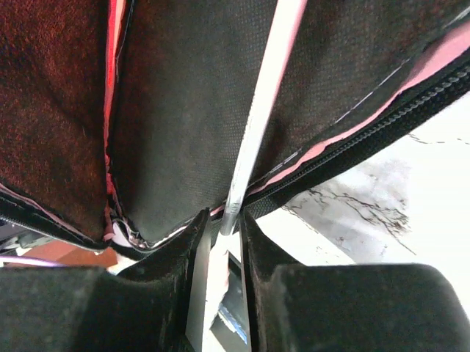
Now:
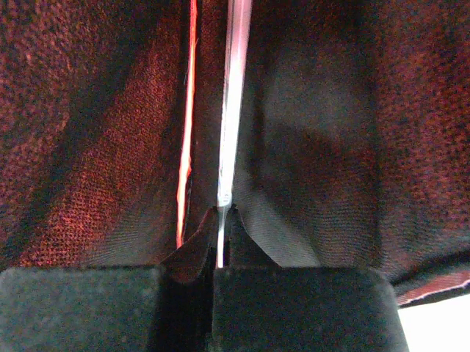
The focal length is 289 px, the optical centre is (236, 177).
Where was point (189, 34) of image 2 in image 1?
out of view
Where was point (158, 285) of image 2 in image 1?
on the gripper
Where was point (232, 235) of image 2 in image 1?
on the gripper
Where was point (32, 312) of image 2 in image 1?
on the gripper
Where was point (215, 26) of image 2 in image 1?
out of view
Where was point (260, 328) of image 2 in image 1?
on the gripper
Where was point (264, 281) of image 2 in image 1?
on the gripper
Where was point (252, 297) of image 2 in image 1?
on the gripper
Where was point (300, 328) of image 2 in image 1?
on the gripper
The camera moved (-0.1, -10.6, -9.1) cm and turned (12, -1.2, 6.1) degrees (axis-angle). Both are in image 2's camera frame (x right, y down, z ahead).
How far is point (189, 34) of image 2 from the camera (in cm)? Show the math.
Same point in image 1: out of view, so can't triangulate
Estimated depth ≈ 14.7 cm
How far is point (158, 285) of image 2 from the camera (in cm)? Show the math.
Same point in image 1: it moves with the camera, so can't triangulate
Estimated depth ≈ 3.8 cm
